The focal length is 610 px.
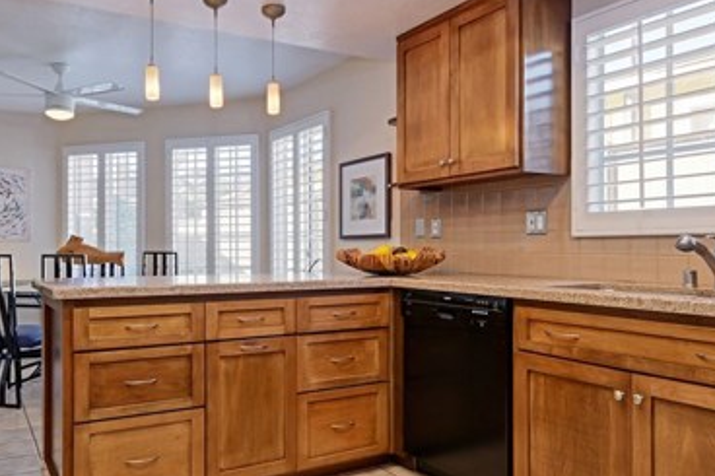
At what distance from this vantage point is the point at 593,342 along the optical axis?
213 centimetres

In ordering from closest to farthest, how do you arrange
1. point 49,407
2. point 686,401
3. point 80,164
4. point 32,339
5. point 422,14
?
point 686,401
point 49,407
point 422,14
point 32,339
point 80,164

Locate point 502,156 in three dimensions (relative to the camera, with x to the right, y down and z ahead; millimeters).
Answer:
(631, -367, 2851)

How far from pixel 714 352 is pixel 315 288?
143 centimetres

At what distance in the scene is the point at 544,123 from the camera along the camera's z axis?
2.88 m

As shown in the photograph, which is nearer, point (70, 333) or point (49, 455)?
point (70, 333)

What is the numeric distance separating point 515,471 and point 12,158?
535cm

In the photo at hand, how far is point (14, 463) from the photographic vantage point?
2.81 m

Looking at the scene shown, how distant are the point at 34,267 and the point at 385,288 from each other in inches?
172

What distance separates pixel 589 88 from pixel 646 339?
1334mm

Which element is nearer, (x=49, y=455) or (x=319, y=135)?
(x=49, y=455)

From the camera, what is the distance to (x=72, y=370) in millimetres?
2082

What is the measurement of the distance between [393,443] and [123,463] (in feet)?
4.23

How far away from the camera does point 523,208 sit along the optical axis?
3166 mm

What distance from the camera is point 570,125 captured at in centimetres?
293

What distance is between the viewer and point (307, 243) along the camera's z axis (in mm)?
5021

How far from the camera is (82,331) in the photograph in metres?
2.10

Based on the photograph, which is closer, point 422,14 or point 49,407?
point 49,407

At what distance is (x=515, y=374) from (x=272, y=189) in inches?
138

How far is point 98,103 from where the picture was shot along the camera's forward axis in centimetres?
451

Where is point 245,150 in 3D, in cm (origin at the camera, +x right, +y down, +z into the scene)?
(-108, -83, 563)

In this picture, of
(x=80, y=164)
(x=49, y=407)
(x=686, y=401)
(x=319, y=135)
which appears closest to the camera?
(x=686, y=401)

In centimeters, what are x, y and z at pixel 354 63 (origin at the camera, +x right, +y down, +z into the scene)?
(-4, -129, 452)
